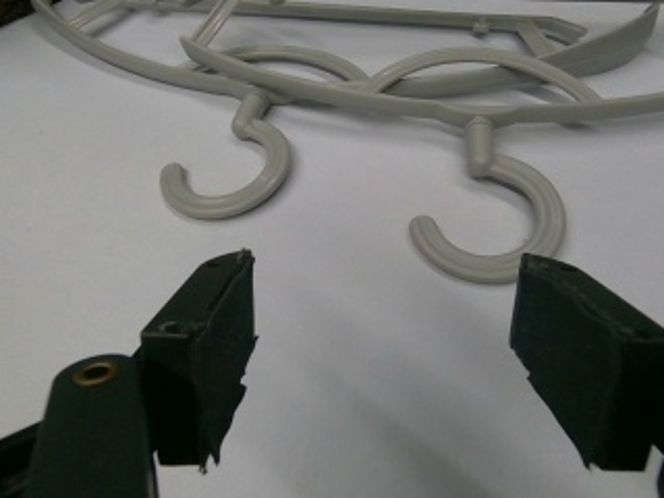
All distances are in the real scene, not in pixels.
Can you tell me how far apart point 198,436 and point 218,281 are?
28mm

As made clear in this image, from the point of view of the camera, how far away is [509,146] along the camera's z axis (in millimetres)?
216

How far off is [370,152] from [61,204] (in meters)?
0.15

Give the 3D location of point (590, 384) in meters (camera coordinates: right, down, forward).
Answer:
(0.042, 0.022, 0.073)

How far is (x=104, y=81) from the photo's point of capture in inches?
11.00

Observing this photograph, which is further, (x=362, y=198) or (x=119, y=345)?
(x=362, y=198)

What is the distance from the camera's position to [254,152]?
0.23 m

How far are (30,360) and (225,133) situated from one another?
137 millimetres

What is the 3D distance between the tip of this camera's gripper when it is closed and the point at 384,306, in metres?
0.06

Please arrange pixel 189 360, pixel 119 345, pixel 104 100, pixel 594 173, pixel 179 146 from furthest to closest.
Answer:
1. pixel 104 100
2. pixel 179 146
3. pixel 594 173
4. pixel 119 345
5. pixel 189 360

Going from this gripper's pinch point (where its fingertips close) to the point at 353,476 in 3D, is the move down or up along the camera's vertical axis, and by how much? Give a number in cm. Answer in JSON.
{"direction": "down", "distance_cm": 6.1}

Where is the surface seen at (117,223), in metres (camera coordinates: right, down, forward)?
(-0.099, -0.012, 0.209)

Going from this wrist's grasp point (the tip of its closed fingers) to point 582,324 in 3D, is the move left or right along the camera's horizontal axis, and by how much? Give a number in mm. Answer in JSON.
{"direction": "right", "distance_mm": 32}

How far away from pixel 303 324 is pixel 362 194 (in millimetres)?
69

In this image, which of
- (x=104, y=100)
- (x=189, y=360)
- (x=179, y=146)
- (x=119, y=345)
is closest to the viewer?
(x=189, y=360)

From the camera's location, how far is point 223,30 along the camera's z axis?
12.05 inches

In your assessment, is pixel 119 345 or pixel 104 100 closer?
pixel 119 345

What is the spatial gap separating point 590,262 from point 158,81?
0.25m

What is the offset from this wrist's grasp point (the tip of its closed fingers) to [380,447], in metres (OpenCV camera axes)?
(0.005, 0.054, 0.029)

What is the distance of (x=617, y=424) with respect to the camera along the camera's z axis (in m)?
0.07

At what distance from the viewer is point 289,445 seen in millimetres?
145

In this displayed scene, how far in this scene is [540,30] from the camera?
26.6cm

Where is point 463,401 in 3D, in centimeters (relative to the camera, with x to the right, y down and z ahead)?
(4.3, 5.0, 14.7)

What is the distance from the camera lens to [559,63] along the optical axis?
23.7cm

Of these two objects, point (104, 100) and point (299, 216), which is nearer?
point (299, 216)

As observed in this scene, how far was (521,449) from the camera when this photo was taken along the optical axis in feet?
0.45

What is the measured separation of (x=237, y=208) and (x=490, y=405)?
13.0 centimetres
